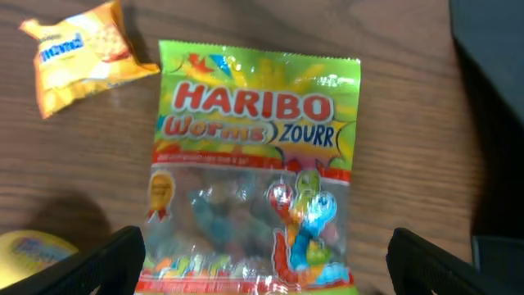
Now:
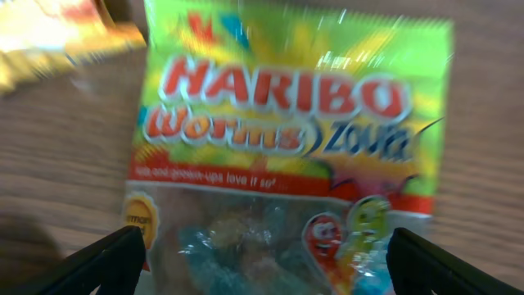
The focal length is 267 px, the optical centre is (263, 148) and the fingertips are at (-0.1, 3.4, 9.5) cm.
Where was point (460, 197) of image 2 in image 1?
[372, 172]
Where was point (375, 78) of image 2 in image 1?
[312, 95]
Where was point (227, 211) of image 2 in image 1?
[218, 179]
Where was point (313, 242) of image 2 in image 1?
[274, 199]
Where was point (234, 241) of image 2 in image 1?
[223, 199]
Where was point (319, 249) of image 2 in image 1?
[278, 203]
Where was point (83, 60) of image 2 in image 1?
[116, 84]
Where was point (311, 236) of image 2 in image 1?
[272, 195]
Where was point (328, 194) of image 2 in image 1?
[281, 168]
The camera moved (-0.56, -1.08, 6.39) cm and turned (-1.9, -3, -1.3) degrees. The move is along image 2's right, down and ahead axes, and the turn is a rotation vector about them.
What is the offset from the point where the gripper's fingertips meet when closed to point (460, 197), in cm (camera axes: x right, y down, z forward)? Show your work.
Same point in image 1: (372, 172)
Lens distortion: small
Corrected for the turn = (372, 172) rotated by (1.9, 3, 1.3) degrees = (388, 166)
Parallax in x = 388 - 460 = -72 px
Pixels from centre = 388 - 263 = 125 px
Depth = (focal length * move right - pixels from centre * move ahead) / parallax = (267 * (-0.56) - 125 * 6.39) / (-72) = (-149.52 - 798.75) / (-72) = -948.27 / (-72) = 13.2 cm
Right of the camera: about 9.9 cm
Down from the camera: about 2.5 cm
From the fingertips = (right, down, depth) - fingertips = (9.9, 2.5, 13.2) - (-0.1, 3.4, 9.5) = (10.0, -0.9, 3.7) cm
If I closed now, would that point be between the fingertips? no
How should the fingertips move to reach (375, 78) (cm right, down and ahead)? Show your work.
Same point in image 1: (312, 95)
Lens distortion: small
Corrected for the turn = (312, 95) rotated by (1.9, 3, 1.3) degrees = (328, 86)
Parallax in x = 328 - 375 = -47 px
Pixels from centre = 328 - 263 = 65 px
Depth = (focal length * move right - pixels from centre * move ahead) / parallax = (267 * (-0.56) - 65 * 6.39) / (-47) = (-149.52 - 415.35) / (-47) = -564.87 / (-47) = 12.0 cm
Right of the camera = (x - centre x) * depth / focal length = (375 - 263) * 12.0 / 267 = 5.0 cm
Down from the camera = (y - centre y) * depth / focal length = (78 - 148) * 12.0 / 267 = -3.1 cm
From the fingertips = (right, down, depth) - fingertips = (5.0, -3.1, 12.0) - (-0.1, 3.4, 9.5) = (5.1, -6.5, 2.5) cm
If I closed now, would that point be between the fingertips? no
